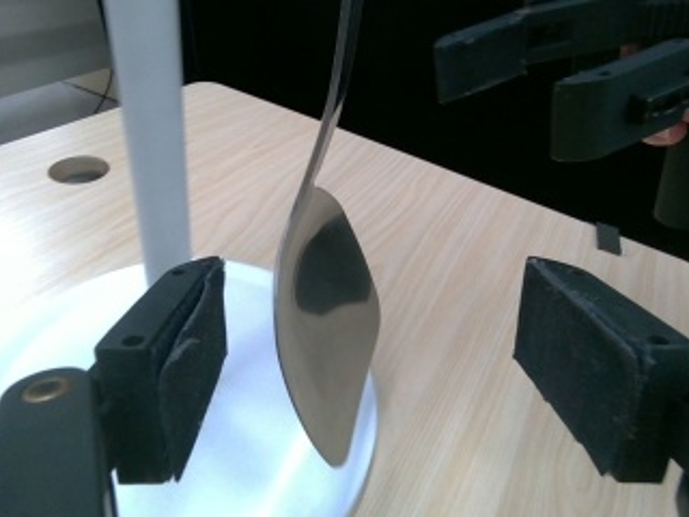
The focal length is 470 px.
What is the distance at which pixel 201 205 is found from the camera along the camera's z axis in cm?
39.2

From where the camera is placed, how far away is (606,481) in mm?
252

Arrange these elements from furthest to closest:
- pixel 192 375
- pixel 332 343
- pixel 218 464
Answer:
pixel 218 464 → pixel 332 343 → pixel 192 375

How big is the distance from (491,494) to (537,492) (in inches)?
0.98

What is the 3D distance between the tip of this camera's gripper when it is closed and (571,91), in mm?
80

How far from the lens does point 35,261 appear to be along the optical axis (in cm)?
31.4

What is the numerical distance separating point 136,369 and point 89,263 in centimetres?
29.5

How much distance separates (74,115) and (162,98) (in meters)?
1.90

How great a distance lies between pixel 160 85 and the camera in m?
0.14

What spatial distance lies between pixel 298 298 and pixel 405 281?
7.86 inches

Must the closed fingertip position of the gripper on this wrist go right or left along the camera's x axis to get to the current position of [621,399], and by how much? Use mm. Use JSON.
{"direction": "right", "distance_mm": 36}

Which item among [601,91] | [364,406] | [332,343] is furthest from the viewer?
[364,406]

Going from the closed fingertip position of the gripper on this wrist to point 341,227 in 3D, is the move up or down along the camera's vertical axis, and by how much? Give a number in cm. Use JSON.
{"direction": "up", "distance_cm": 2.1}

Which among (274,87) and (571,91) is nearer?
(571,91)

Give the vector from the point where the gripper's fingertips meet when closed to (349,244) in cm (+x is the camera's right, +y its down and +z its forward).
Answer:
(-0.3, -1.4, 9.4)

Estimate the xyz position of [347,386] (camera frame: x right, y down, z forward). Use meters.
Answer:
(0.001, 0.055, 0.202)

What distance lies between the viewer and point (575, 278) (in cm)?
9.0

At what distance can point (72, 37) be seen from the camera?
1485 mm

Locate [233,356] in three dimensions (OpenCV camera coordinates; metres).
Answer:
(-0.064, 0.056, 0.266)

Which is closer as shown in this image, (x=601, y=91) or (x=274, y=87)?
(x=601, y=91)

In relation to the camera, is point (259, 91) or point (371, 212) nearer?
point (371, 212)

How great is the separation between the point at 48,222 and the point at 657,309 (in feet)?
1.57

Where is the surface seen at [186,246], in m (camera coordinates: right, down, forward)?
(-0.062, -0.005, 0.180)

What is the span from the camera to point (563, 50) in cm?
19.6

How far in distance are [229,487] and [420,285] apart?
0.20 m

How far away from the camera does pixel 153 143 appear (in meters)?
0.15

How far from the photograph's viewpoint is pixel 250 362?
0.26 metres
